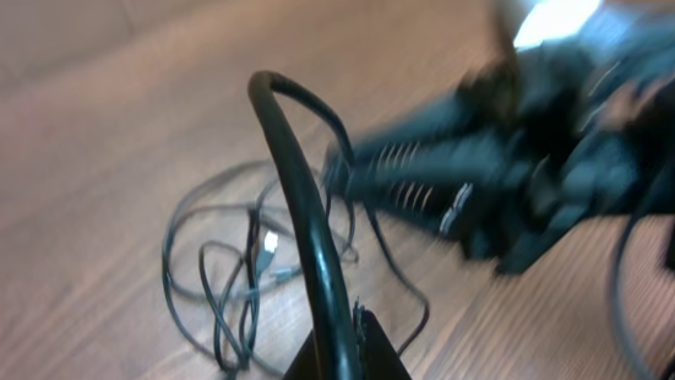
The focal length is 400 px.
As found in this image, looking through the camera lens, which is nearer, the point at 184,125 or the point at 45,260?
the point at 45,260

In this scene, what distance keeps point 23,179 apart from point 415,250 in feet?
1.45

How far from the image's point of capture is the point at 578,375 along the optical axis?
43.0 centimetres

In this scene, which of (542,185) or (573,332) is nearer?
(542,185)

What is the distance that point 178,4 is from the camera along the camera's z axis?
551 mm

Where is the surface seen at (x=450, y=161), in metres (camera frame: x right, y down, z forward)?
(0.051, -0.013, 0.180)

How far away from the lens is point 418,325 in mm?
431

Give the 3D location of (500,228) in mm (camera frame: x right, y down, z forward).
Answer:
(82, 19, 197)

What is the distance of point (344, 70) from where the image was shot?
1.848 feet

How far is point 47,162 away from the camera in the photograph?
1.484 ft

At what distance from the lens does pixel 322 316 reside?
68mm

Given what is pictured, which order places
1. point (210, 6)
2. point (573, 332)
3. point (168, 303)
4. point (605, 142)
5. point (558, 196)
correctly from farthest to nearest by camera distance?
point (210, 6) → point (573, 332) → point (168, 303) → point (605, 142) → point (558, 196)

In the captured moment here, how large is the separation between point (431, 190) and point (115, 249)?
1.195 feet

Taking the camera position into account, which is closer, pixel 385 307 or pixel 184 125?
pixel 385 307

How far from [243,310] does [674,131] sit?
1.245ft

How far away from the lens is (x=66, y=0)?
45.5 centimetres

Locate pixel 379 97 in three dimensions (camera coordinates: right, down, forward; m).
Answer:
(0.058, -0.129, 0.552)

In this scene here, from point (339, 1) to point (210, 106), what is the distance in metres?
0.27

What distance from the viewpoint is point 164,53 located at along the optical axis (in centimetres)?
53.4

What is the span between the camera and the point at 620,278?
48.5cm

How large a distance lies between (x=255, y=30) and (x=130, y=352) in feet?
1.43

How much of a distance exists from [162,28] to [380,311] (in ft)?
1.54

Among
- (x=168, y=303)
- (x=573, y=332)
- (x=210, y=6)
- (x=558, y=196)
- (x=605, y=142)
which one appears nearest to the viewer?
(x=558, y=196)
